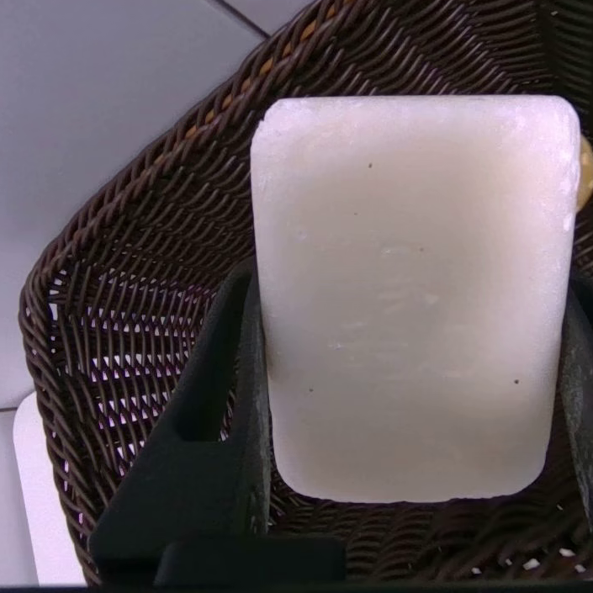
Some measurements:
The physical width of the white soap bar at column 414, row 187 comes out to 62 mm.
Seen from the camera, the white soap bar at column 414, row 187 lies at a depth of 103 mm.
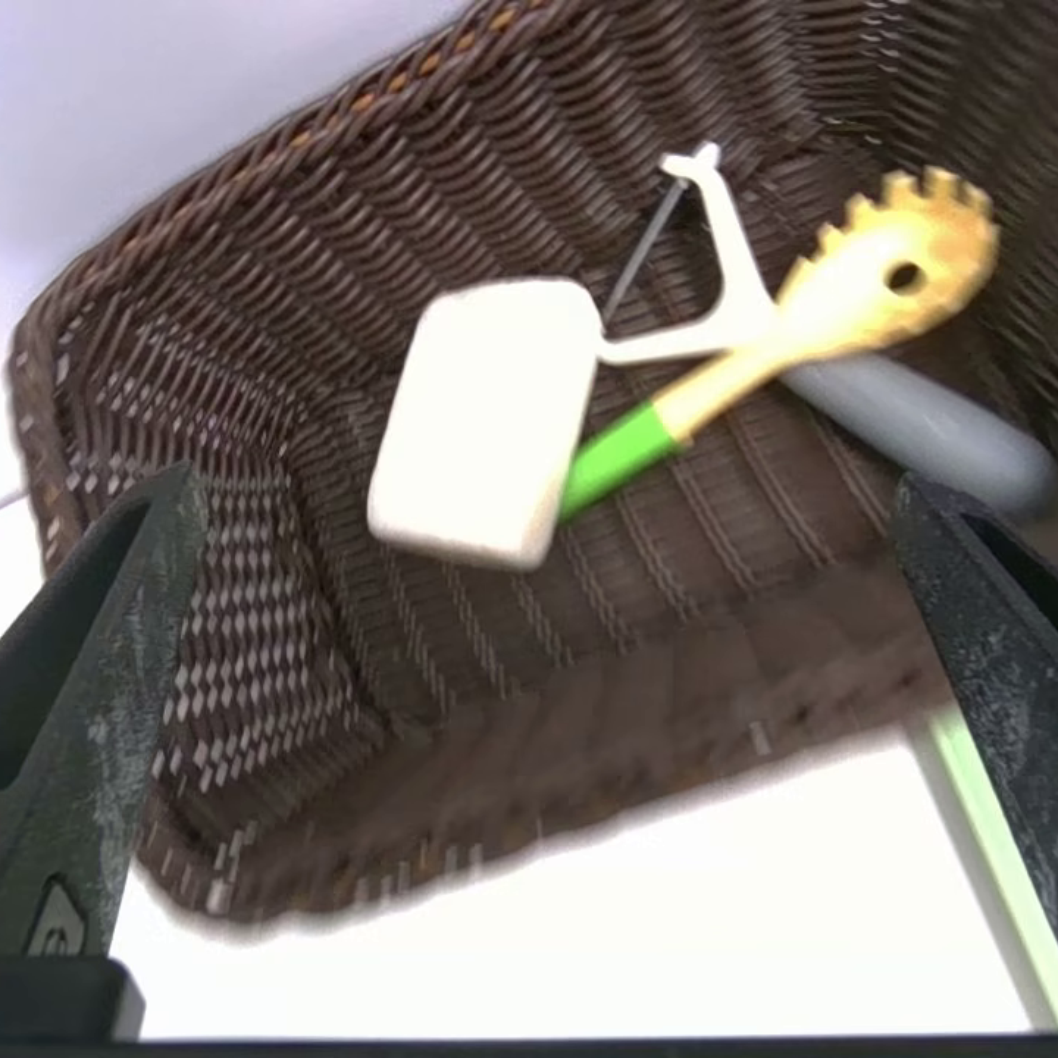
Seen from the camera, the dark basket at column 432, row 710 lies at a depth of 319 mm.
